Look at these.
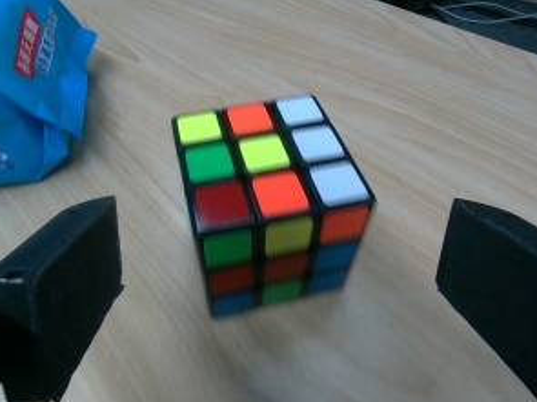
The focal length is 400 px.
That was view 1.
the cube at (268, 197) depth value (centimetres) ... 11.7
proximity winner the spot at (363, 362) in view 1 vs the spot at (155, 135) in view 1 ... spot at (363, 362) in view 1
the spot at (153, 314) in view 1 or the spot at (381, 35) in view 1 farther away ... spot at (381, 35) in view 1
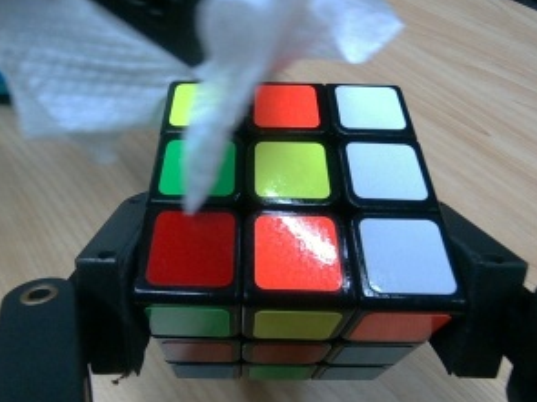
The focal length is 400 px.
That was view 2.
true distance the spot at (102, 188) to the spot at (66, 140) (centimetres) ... 4.3
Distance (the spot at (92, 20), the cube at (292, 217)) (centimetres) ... 6.0
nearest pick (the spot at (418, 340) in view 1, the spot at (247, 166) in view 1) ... spot at (247, 166) in view 1
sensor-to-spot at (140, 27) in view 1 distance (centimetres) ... 30.2
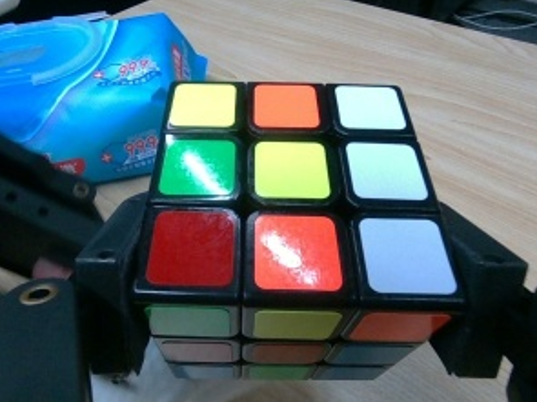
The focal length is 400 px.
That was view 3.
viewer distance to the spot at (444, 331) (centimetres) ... 6.9
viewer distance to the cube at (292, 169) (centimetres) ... 7.2
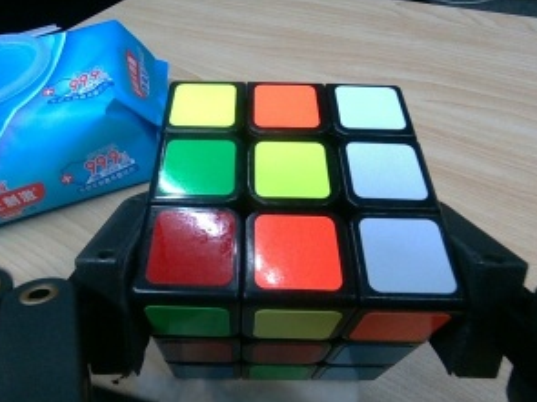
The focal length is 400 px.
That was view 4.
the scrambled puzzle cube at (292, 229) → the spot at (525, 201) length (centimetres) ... 18.5
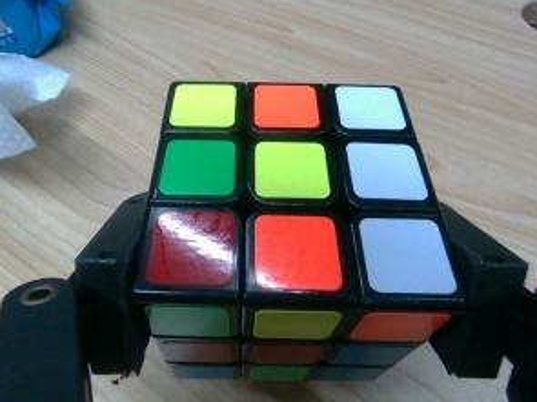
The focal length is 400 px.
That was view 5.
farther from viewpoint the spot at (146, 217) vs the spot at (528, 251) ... spot at (528, 251)
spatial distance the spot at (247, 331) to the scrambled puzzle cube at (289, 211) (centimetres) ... 2.5
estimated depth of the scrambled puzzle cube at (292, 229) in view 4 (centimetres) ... 7.6
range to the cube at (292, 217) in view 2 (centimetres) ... 7.4
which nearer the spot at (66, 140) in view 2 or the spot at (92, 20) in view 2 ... spot at (92, 20) in view 2
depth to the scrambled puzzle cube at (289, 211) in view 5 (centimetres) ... 7.8
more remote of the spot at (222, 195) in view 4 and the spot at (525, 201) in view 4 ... spot at (525, 201) in view 4
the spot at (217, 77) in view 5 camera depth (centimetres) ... 22.5
